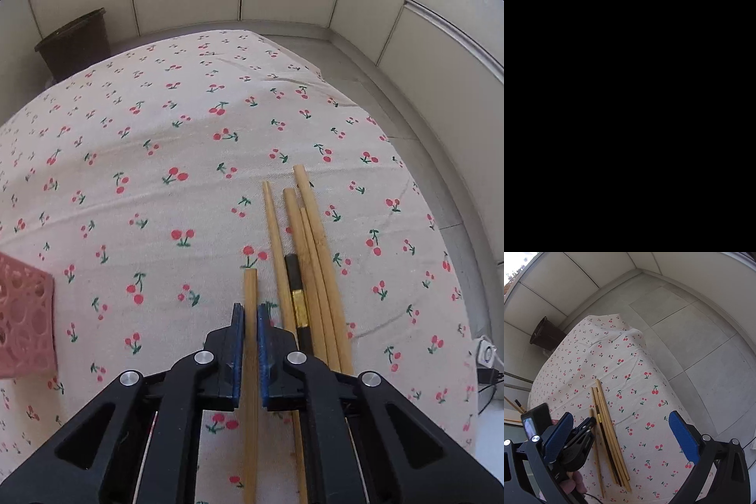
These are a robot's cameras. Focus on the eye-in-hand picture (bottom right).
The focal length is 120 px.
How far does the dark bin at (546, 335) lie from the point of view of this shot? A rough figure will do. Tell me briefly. In camera coordinates, the dark bin at (546, 335) has a depth of 73 cm.
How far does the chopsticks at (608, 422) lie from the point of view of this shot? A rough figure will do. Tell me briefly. In camera coordinates, the chopsticks at (608, 422) has a depth of 24 cm.
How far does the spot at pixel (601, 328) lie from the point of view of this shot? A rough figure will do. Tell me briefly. In camera coordinates, the spot at pixel (601, 328) has a depth of 34 cm.
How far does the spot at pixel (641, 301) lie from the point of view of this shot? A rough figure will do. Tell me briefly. In camera coordinates, the spot at pixel (641, 301) has a depth of 69 cm.
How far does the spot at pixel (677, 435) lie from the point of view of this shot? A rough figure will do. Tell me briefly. In camera coordinates, the spot at pixel (677, 435) has a depth of 9 cm.
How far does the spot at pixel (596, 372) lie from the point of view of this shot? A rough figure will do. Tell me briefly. In camera coordinates, the spot at pixel (596, 372) has a depth of 30 cm.
